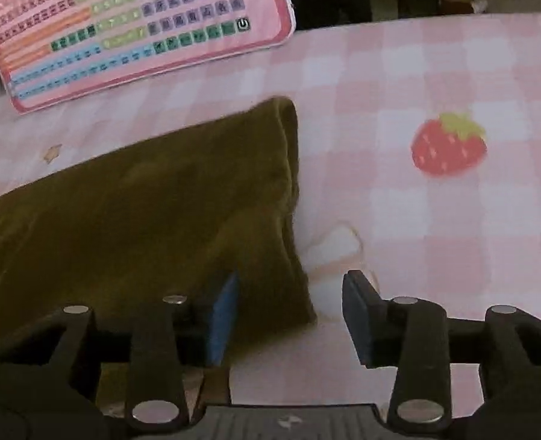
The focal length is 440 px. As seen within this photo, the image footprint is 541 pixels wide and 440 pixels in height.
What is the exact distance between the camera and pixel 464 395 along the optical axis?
0.14 metres

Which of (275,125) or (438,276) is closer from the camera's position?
(438,276)

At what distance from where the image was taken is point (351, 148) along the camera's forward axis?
0.754 feet

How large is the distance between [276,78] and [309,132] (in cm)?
5.8

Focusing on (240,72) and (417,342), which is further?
(240,72)

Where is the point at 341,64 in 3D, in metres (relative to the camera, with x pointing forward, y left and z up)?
(0.266, -0.044, 0.096)

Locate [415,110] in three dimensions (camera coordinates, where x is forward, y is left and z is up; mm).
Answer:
(226, -77, 57)

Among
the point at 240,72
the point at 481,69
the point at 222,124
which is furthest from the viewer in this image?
the point at 240,72

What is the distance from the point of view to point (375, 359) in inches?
3.64

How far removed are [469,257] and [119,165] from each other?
0.689 feet

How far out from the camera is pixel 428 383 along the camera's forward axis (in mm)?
66

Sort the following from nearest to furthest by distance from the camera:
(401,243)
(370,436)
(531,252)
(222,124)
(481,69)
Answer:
(370,436), (531,252), (401,243), (481,69), (222,124)

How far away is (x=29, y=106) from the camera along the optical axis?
0.40m

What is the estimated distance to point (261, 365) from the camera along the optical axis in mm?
188

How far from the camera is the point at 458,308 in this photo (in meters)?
0.17

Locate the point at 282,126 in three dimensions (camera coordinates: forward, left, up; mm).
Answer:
(241, -6, 51)

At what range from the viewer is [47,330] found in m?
0.08

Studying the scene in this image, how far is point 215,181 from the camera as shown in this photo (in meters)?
0.24

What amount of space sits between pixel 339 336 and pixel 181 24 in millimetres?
248

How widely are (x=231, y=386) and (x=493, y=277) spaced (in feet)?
0.39

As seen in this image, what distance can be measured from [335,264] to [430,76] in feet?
0.40

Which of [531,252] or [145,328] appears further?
[531,252]

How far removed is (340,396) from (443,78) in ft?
0.57
